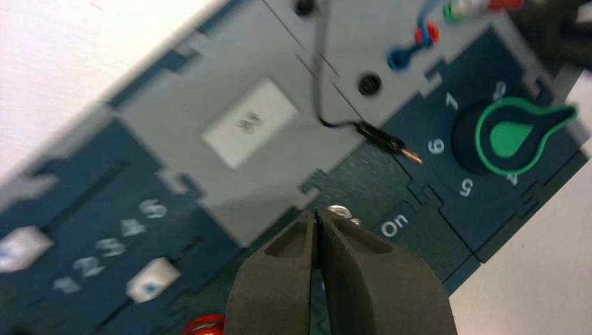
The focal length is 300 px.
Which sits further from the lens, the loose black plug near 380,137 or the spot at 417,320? loose black plug near 380,137
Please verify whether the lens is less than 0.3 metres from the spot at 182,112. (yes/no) Yes
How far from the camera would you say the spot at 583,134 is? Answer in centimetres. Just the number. 19.2
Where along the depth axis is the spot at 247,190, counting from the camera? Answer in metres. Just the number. 0.167
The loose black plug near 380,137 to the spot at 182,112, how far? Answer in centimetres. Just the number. 10.8
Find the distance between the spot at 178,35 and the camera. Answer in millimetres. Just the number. 160
